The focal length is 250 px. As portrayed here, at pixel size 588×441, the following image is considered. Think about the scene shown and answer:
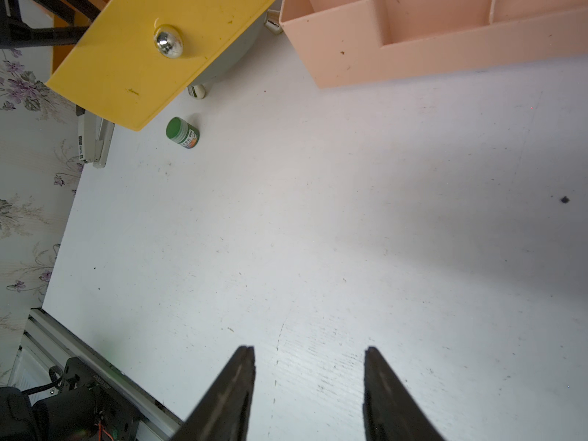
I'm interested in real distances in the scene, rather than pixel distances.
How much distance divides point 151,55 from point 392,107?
236 millimetres

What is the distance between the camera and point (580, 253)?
172 millimetres

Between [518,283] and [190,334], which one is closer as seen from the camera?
[518,283]

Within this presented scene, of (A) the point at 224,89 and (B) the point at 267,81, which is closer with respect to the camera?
(B) the point at 267,81

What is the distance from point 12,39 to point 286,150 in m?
0.240

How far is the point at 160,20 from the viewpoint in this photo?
8.22 inches

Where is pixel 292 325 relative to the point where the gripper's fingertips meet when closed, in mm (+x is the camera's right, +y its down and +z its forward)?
(-5, 54, 169)

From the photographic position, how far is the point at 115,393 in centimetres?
36.1

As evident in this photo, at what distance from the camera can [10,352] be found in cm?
53.0

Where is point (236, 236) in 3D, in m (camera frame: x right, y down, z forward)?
(-0.073, 0.019, 0.321)

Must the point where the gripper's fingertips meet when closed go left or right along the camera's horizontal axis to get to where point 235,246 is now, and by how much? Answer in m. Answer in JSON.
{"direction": "left", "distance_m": 0.078}

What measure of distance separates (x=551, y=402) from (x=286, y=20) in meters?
0.347

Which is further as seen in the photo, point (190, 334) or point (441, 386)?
point (190, 334)

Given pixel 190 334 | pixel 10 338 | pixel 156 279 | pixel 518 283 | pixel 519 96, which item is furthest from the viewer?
pixel 10 338

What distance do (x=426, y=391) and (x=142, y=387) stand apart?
36.3 cm

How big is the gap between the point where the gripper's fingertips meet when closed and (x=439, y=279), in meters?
0.167

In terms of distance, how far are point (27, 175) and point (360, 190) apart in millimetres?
667

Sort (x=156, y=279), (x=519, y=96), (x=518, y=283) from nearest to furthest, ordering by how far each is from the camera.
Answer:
(x=518, y=283) < (x=519, y=96) < (x=156, y=279)

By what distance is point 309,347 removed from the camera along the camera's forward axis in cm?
25.2

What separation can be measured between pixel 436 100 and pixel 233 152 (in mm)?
252

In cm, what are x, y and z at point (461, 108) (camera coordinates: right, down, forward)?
(15.6, -9.7, 22.4)

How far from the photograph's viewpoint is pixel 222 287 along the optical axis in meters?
0.316

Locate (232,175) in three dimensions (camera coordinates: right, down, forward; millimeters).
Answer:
(-85, -58, 344)

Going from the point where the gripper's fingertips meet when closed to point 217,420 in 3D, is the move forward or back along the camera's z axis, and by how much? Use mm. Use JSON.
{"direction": "back", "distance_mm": 32}

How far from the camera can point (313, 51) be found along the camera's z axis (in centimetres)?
24.1

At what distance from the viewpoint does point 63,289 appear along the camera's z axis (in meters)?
0.499

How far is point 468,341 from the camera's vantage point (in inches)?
7.61
